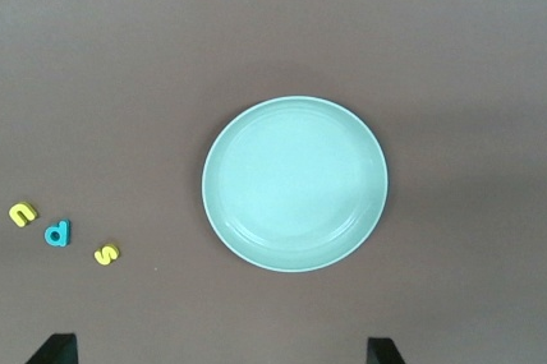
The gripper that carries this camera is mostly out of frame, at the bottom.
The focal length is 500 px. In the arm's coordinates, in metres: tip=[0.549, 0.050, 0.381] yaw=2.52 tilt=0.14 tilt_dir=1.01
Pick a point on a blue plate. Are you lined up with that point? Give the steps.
Blue plate: pixel (295, 173)
Spot straight below the gripper: (242, 133)
Error right in the image ≈ 0.058 m
Error up in the image ≈ -0.046 m
Image right, in the arm's axes = (cos(yaw), sin(yaw)) = (cos(2.52), sin(2.52)) = (-0.813, 0.582)
Image up, in the arm's axes = (-sin(yaw), cos(yaw)) = (-0.582, -0.813)
Move = error right * image right + error up * image up = 0.058 * (-0.813, 0.582) + (-0.046) * (-0.582, -0.813) = (-0.020, 0.071) m
Goal = tip + move = (0.549, 0.050) + (-0.020, 0.071) = (0.529, 0.121) m
Distance to move = sqrt((-0.020)^2 + 0.071^2) = 0.074 m
Lined up (within 0.02 m)? 0.074 >= 0.02, so no
